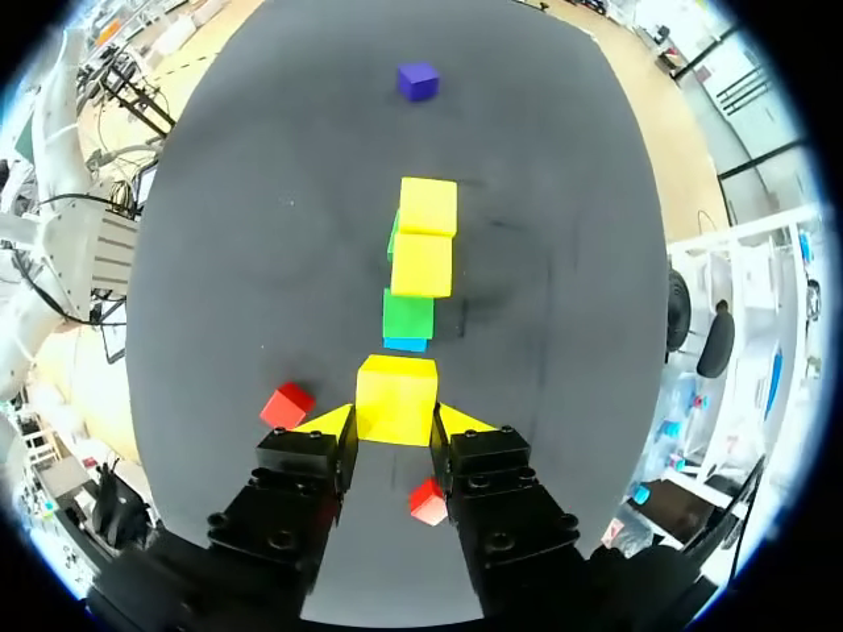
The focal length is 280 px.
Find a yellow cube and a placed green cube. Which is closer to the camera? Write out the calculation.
Yellow cube: at (423, 260), depth ~ 13.7 cm
Placed green cube: at (408, 315), depth ~ 16.6 cm
Compare the depths: 13.7 < 16.6
Closer to the camera: yellow cube
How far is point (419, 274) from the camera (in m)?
0.14
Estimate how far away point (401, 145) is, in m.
0.23
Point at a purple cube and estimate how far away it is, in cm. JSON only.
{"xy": [416, 78], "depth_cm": 20.1}
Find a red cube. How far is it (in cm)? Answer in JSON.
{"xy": [287, 404], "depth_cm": 18.9}
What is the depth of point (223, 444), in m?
0.21
